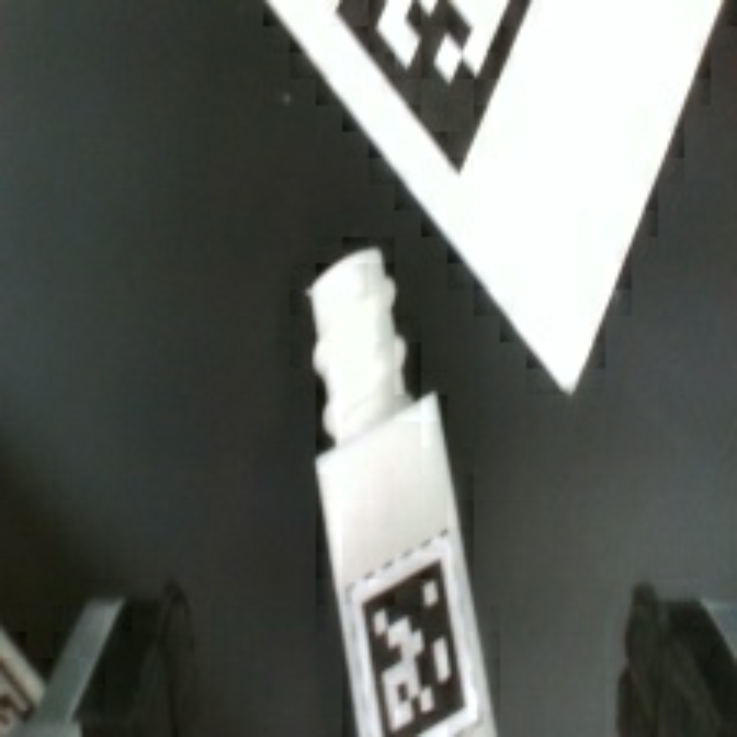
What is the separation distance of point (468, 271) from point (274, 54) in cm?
7.0

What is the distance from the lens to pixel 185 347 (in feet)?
0.499

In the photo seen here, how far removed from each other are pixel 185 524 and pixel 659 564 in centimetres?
14.0

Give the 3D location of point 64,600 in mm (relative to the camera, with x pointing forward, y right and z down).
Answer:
(146, -86, 37)

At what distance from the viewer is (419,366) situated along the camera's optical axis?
0.511 ft

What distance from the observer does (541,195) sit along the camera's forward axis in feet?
0.528

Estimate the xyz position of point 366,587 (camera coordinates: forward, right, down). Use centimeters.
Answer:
(12.2, -0.2, 3.0)

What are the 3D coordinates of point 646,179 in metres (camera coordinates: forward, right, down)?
(0.163, 0.085, -0.032)

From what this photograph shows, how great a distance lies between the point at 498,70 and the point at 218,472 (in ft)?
0.358

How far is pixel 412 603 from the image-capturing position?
0.122m

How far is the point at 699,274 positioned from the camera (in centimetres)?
16.3

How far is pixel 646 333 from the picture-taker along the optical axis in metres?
0.161

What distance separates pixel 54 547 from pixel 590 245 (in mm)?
165

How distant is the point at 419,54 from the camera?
0.528ft

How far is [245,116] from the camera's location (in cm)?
15.7

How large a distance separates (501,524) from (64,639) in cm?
12.6

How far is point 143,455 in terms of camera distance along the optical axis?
0.490ft

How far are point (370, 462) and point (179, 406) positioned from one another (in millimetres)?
62
